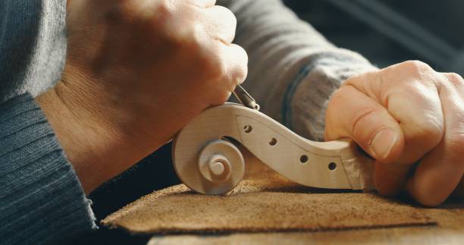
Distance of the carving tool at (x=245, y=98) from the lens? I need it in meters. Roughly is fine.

0.49 meters.

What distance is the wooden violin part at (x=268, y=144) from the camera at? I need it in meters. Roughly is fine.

0.47 meters.

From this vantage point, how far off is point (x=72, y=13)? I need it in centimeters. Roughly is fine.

48 centimeters.

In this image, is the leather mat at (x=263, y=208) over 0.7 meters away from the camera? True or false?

False.

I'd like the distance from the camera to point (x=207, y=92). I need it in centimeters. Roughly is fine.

46 centimeters.

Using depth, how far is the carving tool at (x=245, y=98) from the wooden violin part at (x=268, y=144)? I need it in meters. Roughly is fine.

0.03 meters.

